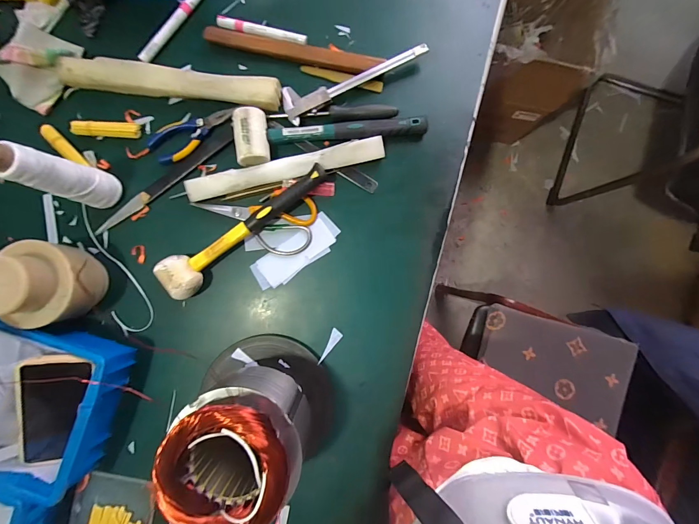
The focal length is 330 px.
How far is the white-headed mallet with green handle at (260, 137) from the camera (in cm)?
48.2
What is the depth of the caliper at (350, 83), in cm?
49.3
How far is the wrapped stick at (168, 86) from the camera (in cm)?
49.4
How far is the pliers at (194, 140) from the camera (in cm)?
49.9
